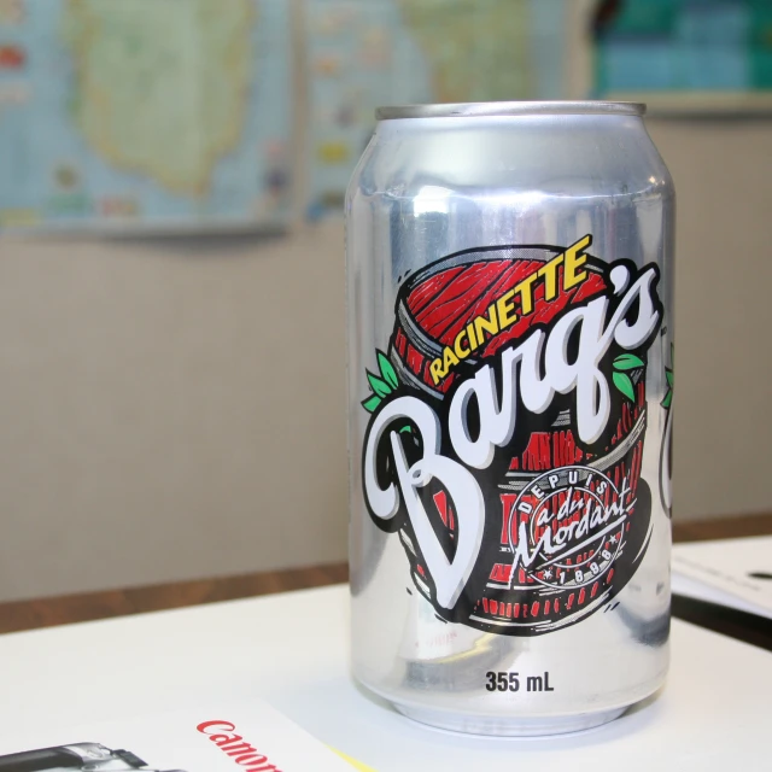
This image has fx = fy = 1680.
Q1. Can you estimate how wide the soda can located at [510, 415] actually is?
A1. ~63 millimeters

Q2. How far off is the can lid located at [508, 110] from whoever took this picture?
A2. ~328 millimeters

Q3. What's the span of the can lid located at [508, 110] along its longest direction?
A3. ~53 millimeters

